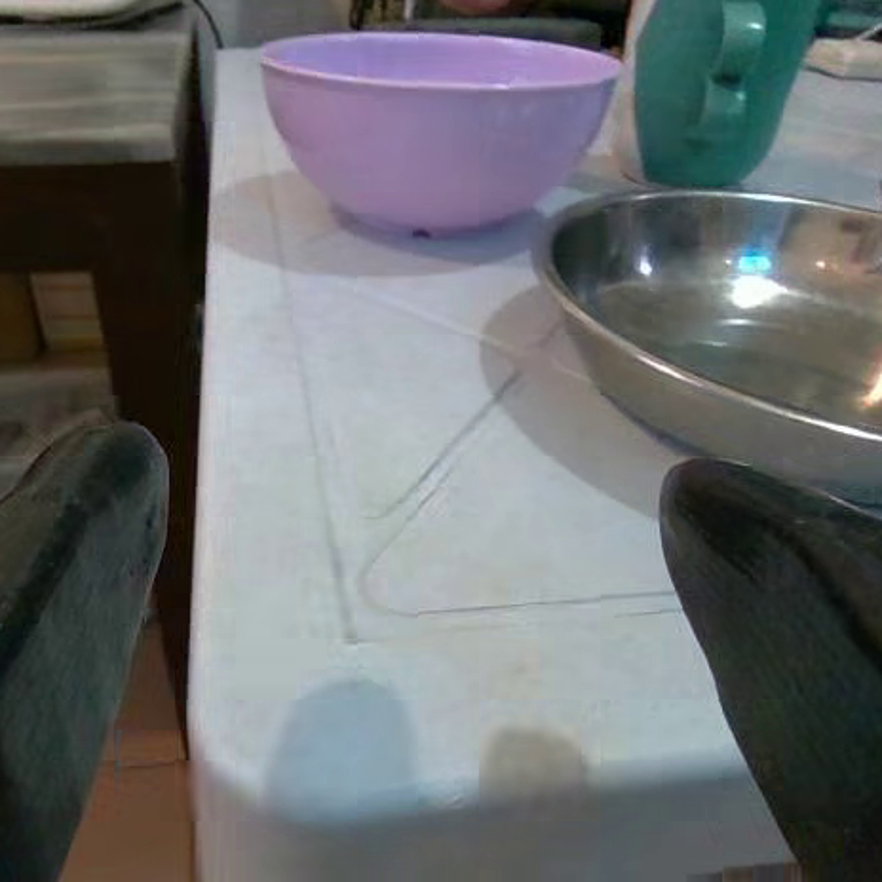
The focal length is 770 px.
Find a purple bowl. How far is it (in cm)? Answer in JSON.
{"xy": [436, 120], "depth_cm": 25.2}
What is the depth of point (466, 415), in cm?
20.7
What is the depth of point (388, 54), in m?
0.355
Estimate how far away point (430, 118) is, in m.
0.251
